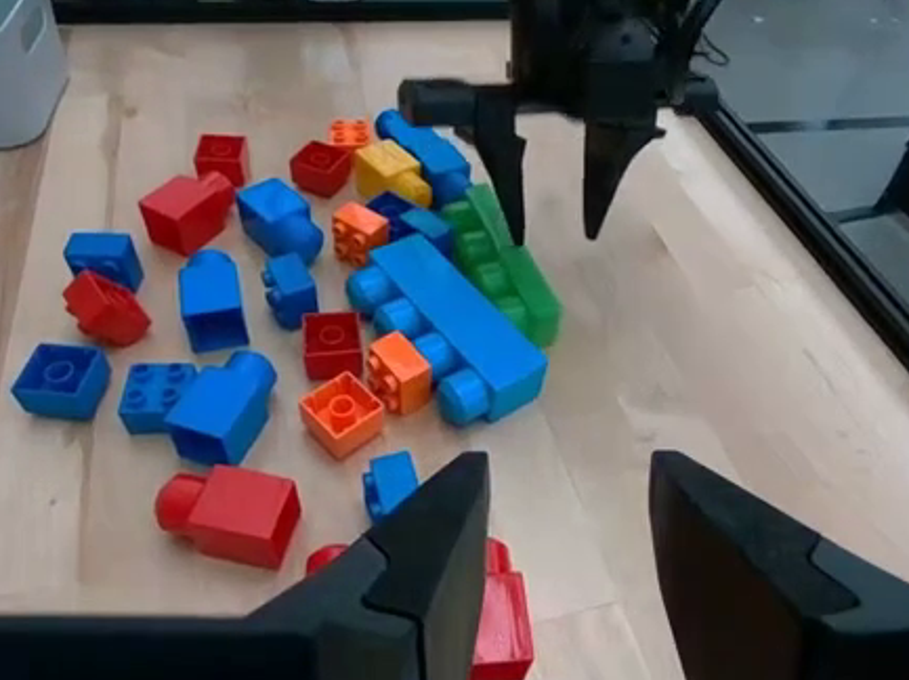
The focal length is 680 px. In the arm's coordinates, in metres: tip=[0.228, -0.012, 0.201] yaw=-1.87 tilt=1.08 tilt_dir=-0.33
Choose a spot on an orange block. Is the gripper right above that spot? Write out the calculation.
Orange block: pixel (339, 408)
Going straight down, the gripper lands: below the picture
Offset right in the picture ≈ -0.084 m
Offset up in the picture ≈ 0.158 m
Picture right, in the arm's axes = (cos(yaw), sin(yaw)) = (cos(-1.87), sin(-1.87)) = (-0.295, -0.956)
Picture up, in the arm's axes = (-sin(yaw), cos(yaw)) = (0.956, -0.295)
Move = offset right × picture right + offset up × picture up = -0.084 × (-0.295, -0.956) + 0.158 × (0.956, -0.295) = (0.176, 0.034) m
Target = tip + move = (0.228, -0.012) + (0.176, 0.034) = (0.404, 0.022) m
Distance to move = √(0.176² + 0.034²) = 0.179 m
Lined up (within 0.02 m)? 0.179 ≥ 0.02, so no
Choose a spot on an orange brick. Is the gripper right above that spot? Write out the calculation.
Orange brick: pixel (357, 225)
Going straight down, the gripper lands: below the picture
Offset right in the picture ≈ -0.091 m
Offset up in the picture ≈ 0.288 m
Picture right, in the arm's axes = (cos(yaw), sin(yaw)) = (cos(-1.87), sin(-1.87)) = (-0.295, -0.956)
Picture up, in the arm's axes = (-sin(yaw), cos(yaw)) = (0.956, -0.295)
Move = offset right × picture right + offset up × picture up = -0.091 × (-0.295, -0.956) + 0.288 × (0.956, -0.295) = (0.302, 0.002) m
Target = tip + move = (0.228, -0.012) + (0.302, 0.002) = (0.530, -0.010) m
Distance to move = √(0.302² + 0.002²) = 0.302 m
Lined up (within 0.02 m)? 0.302 ≥ 0.02, so no
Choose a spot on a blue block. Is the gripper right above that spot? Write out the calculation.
Blue block: pixel (59, 389)
Going straight down, the gripper lands: below the picture
Offset right in the picture ≈ -0.220 m
Offset up in the picture ≈ 0.151 m
Picture right, in the arm's axes = (cos(yaw), sin(yaw)) = (cos(-1.87), sin(-1.87)) = (-0.295, -0.956)
Picture up, in the arm's axes = (-sin(yaw), cos(yaw)) = (0.956, -0.295)
Move = offset right × picture right + offset up × picture up = -0.220 × (-0.295, -0.956) + 0.151 × (0.956, -0.295) = (0.209, 0.166) m
Target = tip + move = (0.228, -0.012) + (0.209, 0.166) = (0.437, 0.154) m
Distance to move = √(0.209² + 0.166²) = 0.267 m
Lined up (within 0.02 m)? 0.267 ≥ 0.02, so no
